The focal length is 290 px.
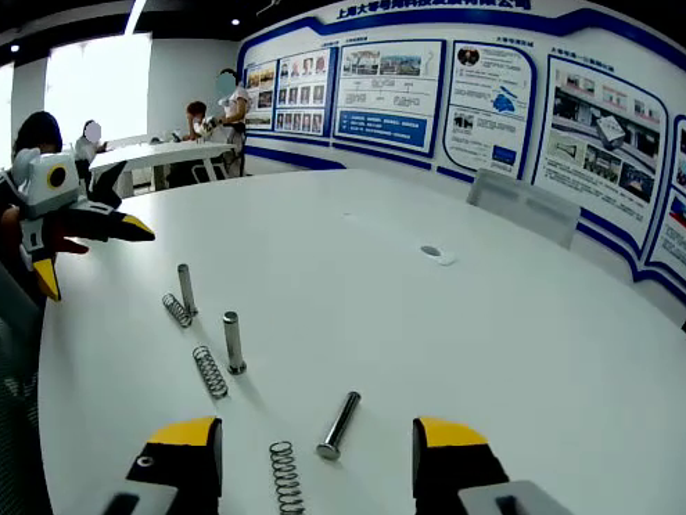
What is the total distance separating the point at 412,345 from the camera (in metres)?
0.29

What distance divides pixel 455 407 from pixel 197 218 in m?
0.55

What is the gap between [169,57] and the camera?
3014mm

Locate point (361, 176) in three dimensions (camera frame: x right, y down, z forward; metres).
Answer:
(0.073, -0.319, 1.121)

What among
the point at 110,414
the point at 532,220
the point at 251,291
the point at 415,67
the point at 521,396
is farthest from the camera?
the point at 415,67

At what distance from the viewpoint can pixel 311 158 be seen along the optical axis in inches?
126.43

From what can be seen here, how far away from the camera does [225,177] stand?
2.39 meters

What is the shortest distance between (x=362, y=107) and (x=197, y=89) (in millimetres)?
2859

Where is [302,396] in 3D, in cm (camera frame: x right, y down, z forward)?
(-3.1, 11.1, 21.4)

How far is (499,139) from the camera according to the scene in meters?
1.75

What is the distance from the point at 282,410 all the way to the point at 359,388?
2.71 inches

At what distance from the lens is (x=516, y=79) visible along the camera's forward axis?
4.860 ft

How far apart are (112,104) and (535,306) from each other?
475.7 centimetres

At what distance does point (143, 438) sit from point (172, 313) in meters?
0.15

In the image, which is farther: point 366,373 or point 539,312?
point 539,312

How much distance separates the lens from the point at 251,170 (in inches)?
164.32

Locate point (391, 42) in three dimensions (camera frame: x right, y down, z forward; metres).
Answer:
(0.465, -1.897, 2.035)

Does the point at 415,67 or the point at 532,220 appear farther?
the point at 415,67

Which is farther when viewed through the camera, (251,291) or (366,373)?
(251,291)

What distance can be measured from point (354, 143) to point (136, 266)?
8.750 feet

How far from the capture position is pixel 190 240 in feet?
1.46

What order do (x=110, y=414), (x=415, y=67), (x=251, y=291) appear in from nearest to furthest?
(x=110, y=414)
(x=251, y=291)
(x=415, y=67)

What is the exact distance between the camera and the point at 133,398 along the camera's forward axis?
6.79 inches
